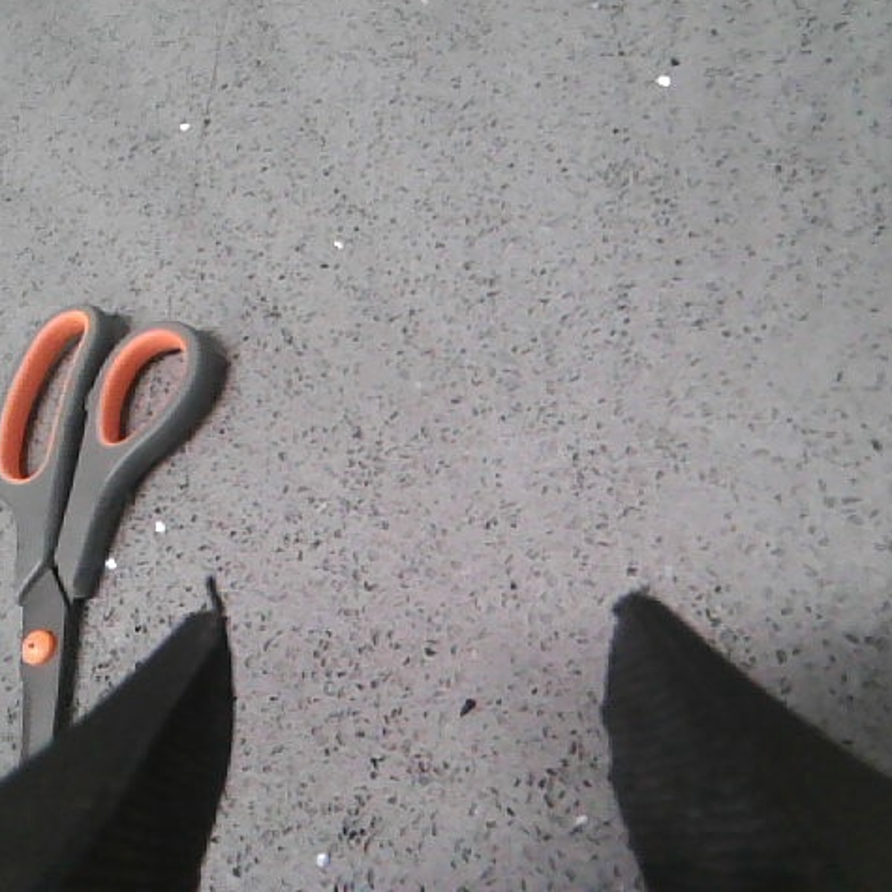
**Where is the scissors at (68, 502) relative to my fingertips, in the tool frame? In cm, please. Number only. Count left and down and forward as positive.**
11.2, 5.5, 16.7

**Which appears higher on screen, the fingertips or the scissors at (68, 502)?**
the scissors at (68, 502)

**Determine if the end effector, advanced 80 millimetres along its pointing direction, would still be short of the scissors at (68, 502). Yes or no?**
yes

